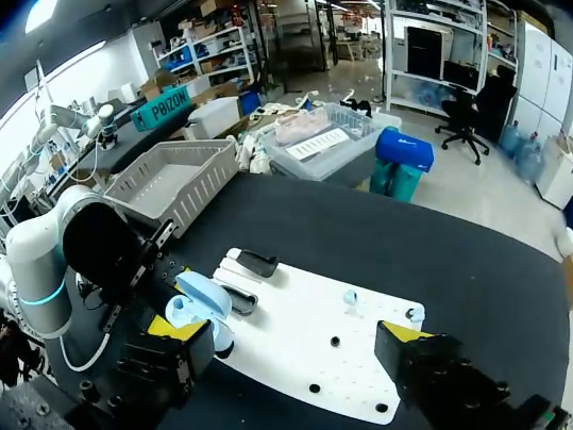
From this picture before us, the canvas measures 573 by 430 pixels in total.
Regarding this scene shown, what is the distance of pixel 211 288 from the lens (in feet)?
0.420

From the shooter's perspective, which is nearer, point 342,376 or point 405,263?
point 342,376

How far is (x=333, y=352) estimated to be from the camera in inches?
8.49

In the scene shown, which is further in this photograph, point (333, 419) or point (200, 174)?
point (200, 174)

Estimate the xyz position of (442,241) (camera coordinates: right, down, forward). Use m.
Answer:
(0.251, 0.035, 0.296)

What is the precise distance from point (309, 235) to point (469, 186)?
1.805m

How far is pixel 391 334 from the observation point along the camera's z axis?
0.253 feet

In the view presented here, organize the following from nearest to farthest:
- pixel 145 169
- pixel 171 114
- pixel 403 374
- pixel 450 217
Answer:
1. pixel 403 374
2. pixel 450 217
3. pixel 145 169
4. pixel 171 114

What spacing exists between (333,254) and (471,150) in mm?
2473

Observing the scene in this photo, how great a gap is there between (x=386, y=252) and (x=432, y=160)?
1.028 m

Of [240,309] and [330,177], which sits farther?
[330,177]

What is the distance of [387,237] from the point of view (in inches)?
12.62

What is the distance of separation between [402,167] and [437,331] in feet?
3.602

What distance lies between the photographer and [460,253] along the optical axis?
0.898 feet

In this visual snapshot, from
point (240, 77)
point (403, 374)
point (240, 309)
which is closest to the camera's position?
point (403, 374)

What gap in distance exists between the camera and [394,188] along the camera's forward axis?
48.20 inches

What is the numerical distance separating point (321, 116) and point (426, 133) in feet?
6.118

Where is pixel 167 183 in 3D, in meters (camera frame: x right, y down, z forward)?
(-0.331, -0.095, 0.561)

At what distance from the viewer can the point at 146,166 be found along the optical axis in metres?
0.585

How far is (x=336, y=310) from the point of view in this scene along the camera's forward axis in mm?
251

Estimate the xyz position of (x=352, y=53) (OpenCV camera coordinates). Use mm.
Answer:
(1453, -3819, 4075)

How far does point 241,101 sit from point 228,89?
1.135 ft

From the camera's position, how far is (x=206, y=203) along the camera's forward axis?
0.453m
